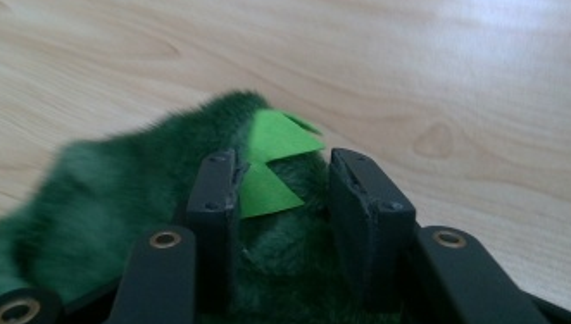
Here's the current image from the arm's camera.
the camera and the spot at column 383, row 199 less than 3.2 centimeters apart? No.
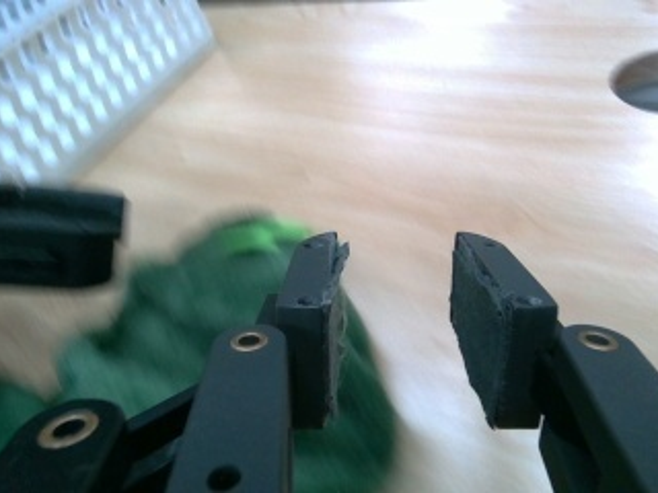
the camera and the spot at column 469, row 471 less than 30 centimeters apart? Yes.
